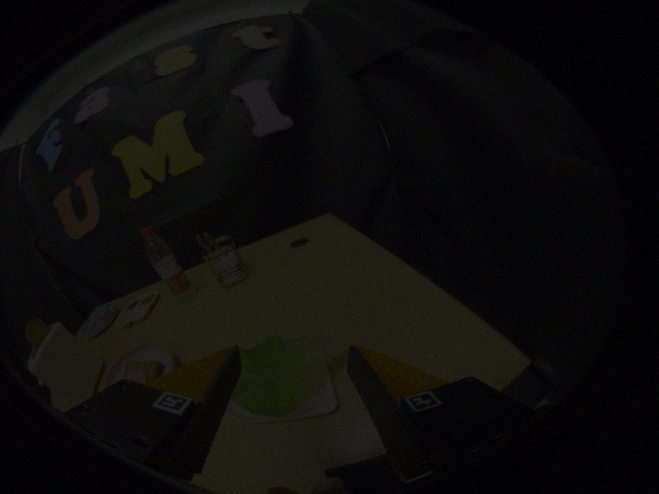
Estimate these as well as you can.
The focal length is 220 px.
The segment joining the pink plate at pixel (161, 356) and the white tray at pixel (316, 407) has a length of 11 inches.
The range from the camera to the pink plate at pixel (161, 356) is 10 inches.
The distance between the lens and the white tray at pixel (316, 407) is 6 inches.
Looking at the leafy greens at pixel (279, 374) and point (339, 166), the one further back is point (339, 166).
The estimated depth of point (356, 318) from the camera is 12 inches.
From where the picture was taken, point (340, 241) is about 21 inches away.
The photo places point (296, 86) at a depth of 26 inches.
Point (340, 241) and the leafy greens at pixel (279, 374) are 15 inches apart.
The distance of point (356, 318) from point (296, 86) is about 38 inches.
